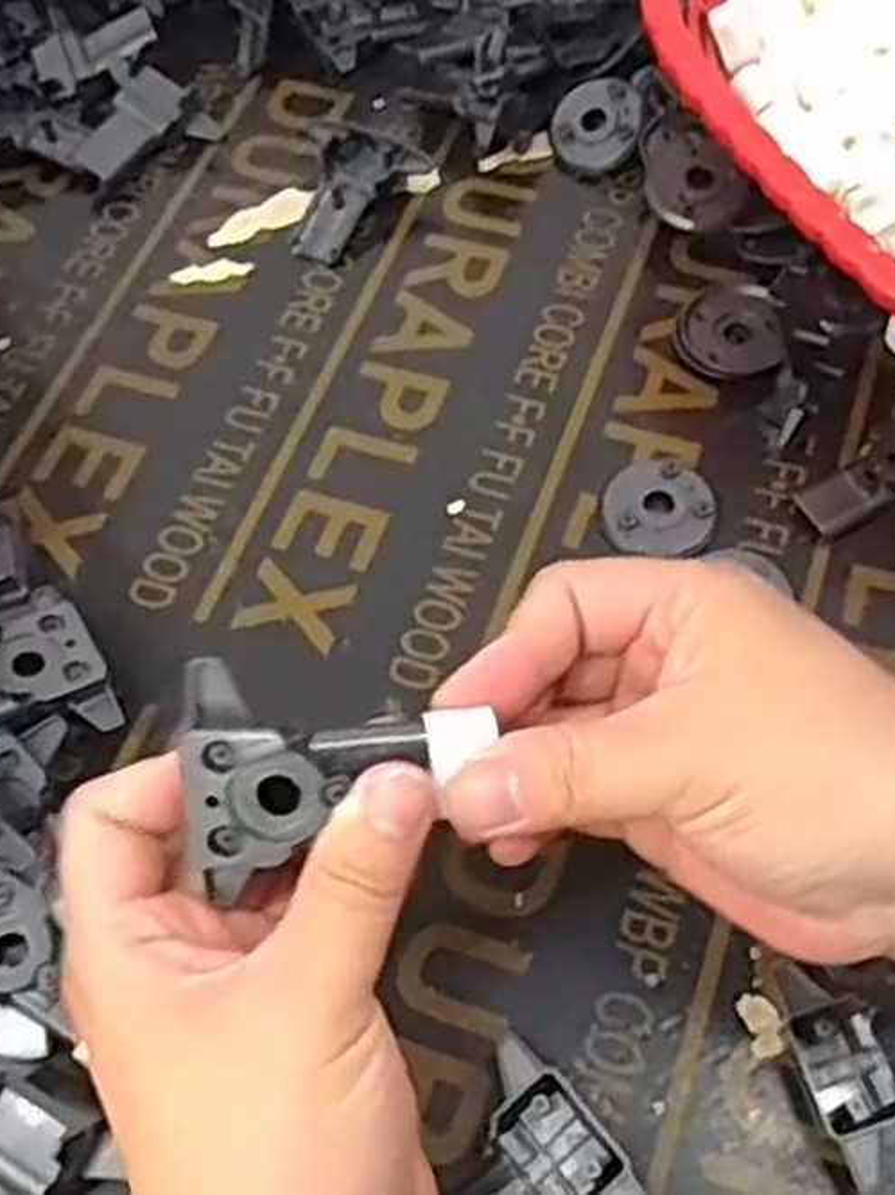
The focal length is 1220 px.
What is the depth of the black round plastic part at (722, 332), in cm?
46.9
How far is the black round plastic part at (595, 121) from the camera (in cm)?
52.0
